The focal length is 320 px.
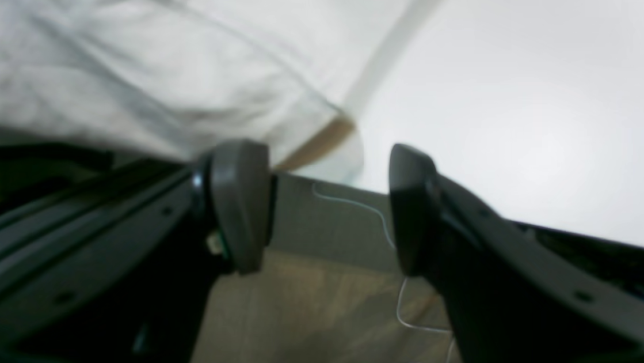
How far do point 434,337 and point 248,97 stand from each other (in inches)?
46.05

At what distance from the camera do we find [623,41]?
10.9 cm

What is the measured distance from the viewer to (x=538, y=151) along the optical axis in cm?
12.3

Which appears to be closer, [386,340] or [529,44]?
[529,44]

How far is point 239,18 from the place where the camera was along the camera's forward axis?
0.11m

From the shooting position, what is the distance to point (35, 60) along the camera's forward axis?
0.12m

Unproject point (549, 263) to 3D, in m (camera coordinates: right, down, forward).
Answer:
(0.046, 0.016, 0.062)

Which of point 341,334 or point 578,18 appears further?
point 341,334

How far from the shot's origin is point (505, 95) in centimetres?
11.8

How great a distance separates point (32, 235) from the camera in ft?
0.70

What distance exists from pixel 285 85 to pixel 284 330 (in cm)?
111.0

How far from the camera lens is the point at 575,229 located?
0.13 metres

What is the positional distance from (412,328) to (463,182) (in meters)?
1.07

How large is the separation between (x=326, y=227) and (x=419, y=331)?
19.67 inches

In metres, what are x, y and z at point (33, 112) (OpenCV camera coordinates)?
(-0.116, -0.028, 0.128)

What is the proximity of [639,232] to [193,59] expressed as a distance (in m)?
0.19

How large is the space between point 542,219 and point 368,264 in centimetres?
88.7

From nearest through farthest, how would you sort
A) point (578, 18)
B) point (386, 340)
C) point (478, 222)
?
1. point (478, 222)
2. point (578, 18)
3. point (386, 340)

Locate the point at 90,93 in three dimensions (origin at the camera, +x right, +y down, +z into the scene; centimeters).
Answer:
(-8.9, -3.4, 12.3)

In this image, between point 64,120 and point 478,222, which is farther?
point 64,120

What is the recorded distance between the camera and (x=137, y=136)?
0.13m

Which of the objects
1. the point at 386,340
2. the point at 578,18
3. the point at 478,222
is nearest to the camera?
the point at 478,222

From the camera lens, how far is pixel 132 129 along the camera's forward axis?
0.412 ft
